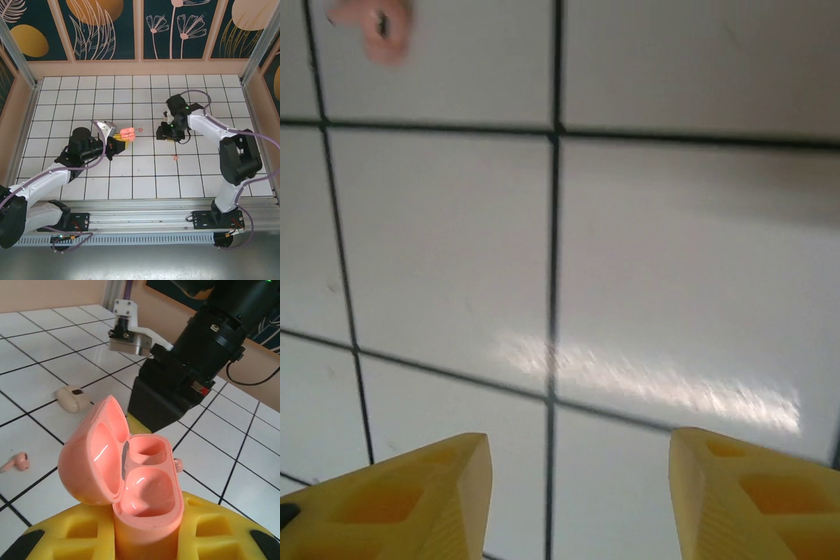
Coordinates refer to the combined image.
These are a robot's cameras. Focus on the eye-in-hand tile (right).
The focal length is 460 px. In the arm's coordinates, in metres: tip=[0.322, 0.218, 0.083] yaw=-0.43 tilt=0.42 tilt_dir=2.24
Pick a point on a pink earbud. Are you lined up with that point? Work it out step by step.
Pink earbud: pixel (379, 26)
Spot straight below the gripper: (654, 331)
Error right in the picture ≈ -0.086 m
Error up in the picture ≈ 0.099 m
Picture right, in the arm's axes = (cos(yaw), sin(yaw)) = (cos(-0.43), sin(-0.43)) = (0.909, -0.417)
Picture up, in the arm's axes = (-sin(yaw), cos(yaw)) = (0.417, 0.909)
Move = error right · picture right + error up · picture up = -0.086 · (0.909, -0.417) + 0.099 · (0.417, 0.909) = (-0.037, 0.126) m
Goal = tip + move = (0.322, 0.218) + (-0.037, 0.126) = (0.285, 0.344) m
Length of the move = √((-0.037)² + 0.126²) = 0.131 m
Lined up (within 0.02 m)? 0.131 ≥ 0.02, so no
